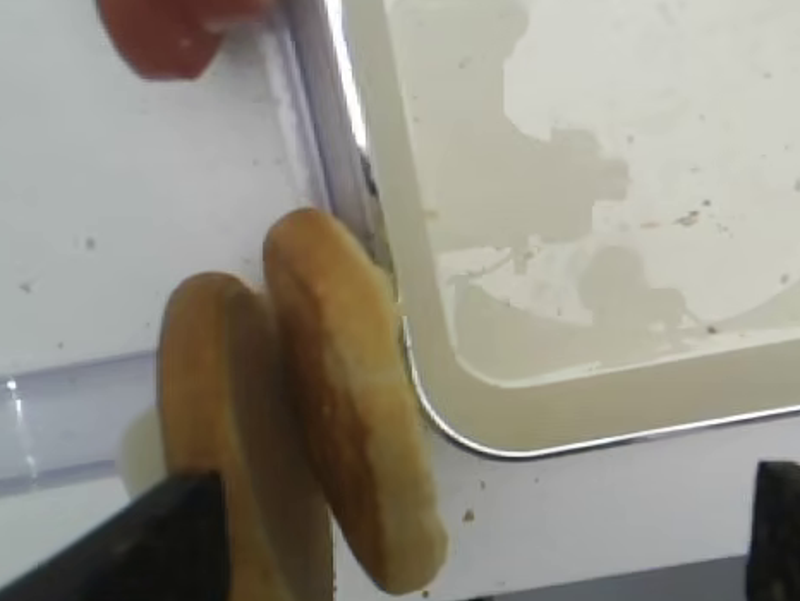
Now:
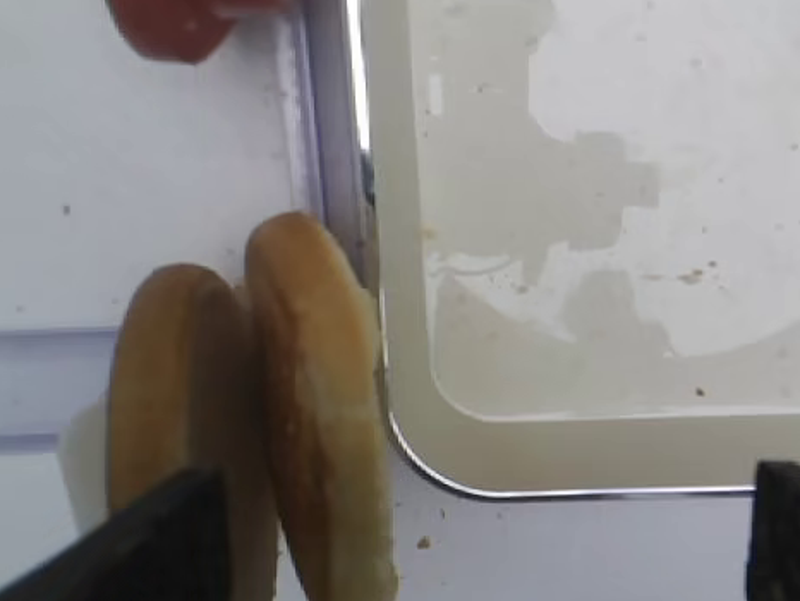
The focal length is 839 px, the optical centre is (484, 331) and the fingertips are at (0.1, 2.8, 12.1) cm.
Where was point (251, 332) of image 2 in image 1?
[276, 329]
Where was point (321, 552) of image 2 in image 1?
[371, 519]
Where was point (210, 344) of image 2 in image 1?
[242, 340]
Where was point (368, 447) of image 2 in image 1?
[401, 408]
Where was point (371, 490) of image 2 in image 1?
[409, 446]
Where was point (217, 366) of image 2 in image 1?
[252, 359]
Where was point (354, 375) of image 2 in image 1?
[379, 343]
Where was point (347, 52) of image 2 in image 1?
[332, 48]
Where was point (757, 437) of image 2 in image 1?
[773, 364]
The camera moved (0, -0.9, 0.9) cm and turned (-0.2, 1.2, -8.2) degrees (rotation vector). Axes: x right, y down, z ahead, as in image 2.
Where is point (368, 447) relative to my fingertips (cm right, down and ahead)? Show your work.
Match in image 1: (401, 408)
Lens distortion: small
Without the rotation = (401, 408) rotated by (0.2, -1.2, 8.2) degrees = (373, 391)
Shift in y = 391 - 447 = -56 px
Pixels from centre = 391 - 331 = 60 px
Depth = (focal length * move down - pixels from centre * move ahead) / shift = (839 * (-0.9) - 60 * 0.9) / (-56) = (-755.1 - 54) / (-56) = -809.1 / (-56) = 14.4 cm
Right of the camera = (x - centre x) * depth / focal length = (368 - 484) * 14.4 / 839 = -2.0 cm
Down from the camera = (y - centre y) * depth / focal length = (447 - 331) * 14.4 / 839 = 2.0 cm
From the fingertips = (right, down, depth) - fingertips = (-2.0, 2.0, 14.4) - (0.1, 2.8, 12.1) = (-2.1, -0.8, 2.3) cm
Between the fingers? no
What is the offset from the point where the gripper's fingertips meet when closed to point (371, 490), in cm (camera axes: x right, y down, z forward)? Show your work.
Match in image 1: (409, 446)
Lens distortion: small
Without the rotation = (409, 446) rotated by (0.2, -1.2, 8.2) degrees = (376, 430)
Shift in y = 430 - 490 = -60 px
Pixels from centre = 430 - 331 = 99 px
Depth = (focal length * move down - pixels from centre * move ahead) / shift = (839 * (-0.9) - 99 * 0.9) / (-60) = (-755.1 - 89.1) / (-60) = -844.2 / (-60) = 14.1 cm
Right of the camera = (x - centre x) * depth / focal length = (371 - 484) * 14.1 / 839 = -1.9 cm
Down from the camera = (y - centre y) * depth / focal length = (490 - 331) * 14.1 / 839 = 2.7 cm
From the fingertips = (right, down, depth) - fingertips = (-1.9, 2.7, 14.1) - (0.1, 2.8, 12.1) = (-2.0, -0.1, 2.0) cm
Between the fingers? no
